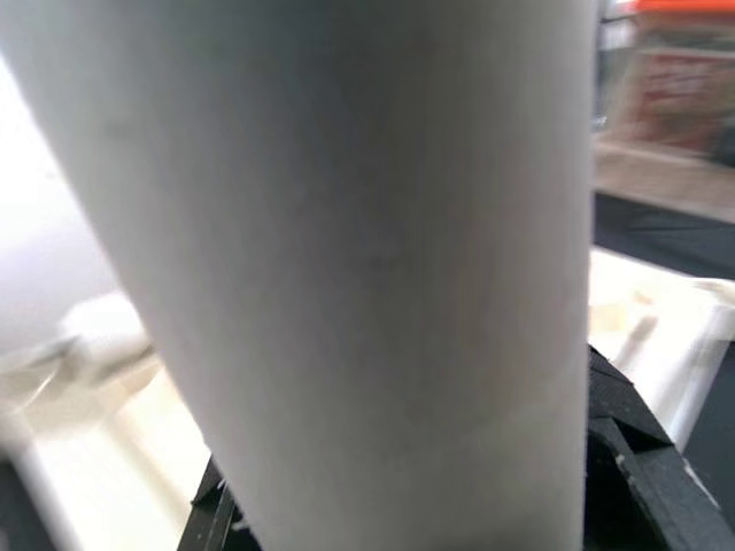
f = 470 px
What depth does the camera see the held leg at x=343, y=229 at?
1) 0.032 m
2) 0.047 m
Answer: 2)
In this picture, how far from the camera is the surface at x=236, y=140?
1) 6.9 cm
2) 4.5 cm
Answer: 2)
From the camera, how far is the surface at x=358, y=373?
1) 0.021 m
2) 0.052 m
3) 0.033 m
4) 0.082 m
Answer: 2)
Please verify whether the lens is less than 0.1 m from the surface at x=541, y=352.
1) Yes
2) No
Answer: 1)
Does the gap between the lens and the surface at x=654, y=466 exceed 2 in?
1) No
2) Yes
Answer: 2)
